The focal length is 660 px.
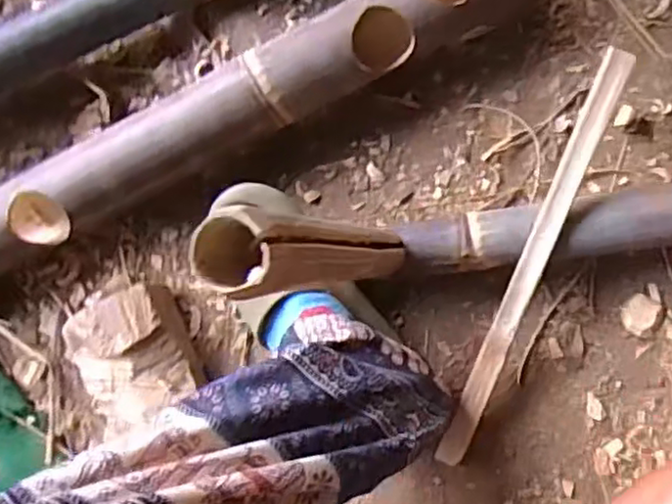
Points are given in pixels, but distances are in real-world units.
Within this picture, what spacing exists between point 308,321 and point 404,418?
0.110 m

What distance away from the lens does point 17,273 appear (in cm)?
71.7

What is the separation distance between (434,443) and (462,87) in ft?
1.130

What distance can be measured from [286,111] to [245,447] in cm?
30.6

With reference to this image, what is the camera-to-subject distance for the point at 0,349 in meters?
0.712

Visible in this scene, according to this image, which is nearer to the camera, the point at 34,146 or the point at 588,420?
the point at 588,420

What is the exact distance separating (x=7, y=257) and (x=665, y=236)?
627 mm

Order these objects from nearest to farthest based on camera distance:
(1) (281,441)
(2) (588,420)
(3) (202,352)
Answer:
1. (1) (281,441)
2. (2) (588,420)
3. (3) (202,352)

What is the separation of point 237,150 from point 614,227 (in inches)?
13.90

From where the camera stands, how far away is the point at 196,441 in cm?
44.8

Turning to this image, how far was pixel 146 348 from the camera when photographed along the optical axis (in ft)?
2.069

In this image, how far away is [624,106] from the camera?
0.595 m

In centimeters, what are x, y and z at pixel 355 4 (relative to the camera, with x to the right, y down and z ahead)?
(1.9, -21.9, 58.2)

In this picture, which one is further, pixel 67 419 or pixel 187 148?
pixel 67 419

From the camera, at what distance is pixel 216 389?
48.3 centimetres

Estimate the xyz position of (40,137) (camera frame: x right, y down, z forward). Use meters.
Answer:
(-0.305, -0.120, 0.727)

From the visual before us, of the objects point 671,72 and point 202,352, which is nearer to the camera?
point 671,72

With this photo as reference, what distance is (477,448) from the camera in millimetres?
609

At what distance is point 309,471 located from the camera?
0.440 meters

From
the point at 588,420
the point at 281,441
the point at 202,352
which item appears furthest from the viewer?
the point at 202,352

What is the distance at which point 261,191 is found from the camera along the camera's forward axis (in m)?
0.580

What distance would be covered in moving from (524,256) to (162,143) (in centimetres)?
32.6

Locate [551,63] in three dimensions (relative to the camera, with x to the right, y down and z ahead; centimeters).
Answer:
(21.2, -18.5, 62.7)
